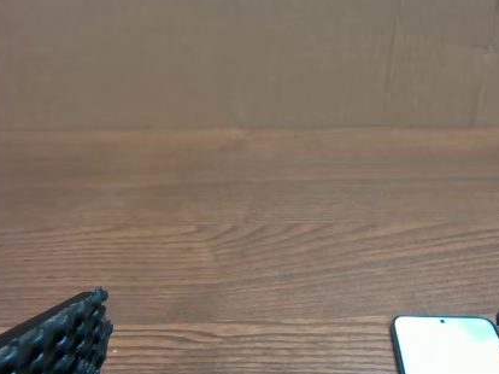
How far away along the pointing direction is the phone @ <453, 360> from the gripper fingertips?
4.4 in from the fingertips.
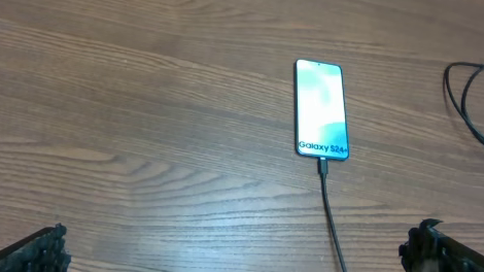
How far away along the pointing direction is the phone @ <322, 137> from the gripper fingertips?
13.5 in from the fingertips.
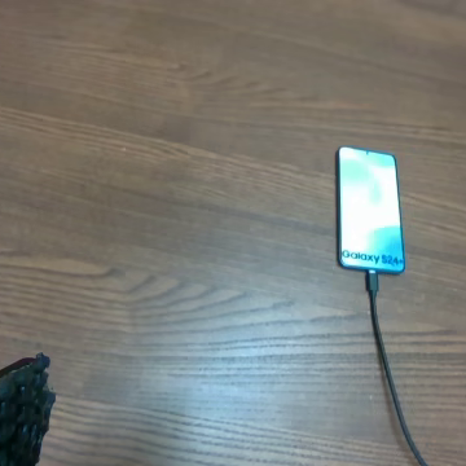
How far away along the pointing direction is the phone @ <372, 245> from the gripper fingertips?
13.5 in from the fingertips.
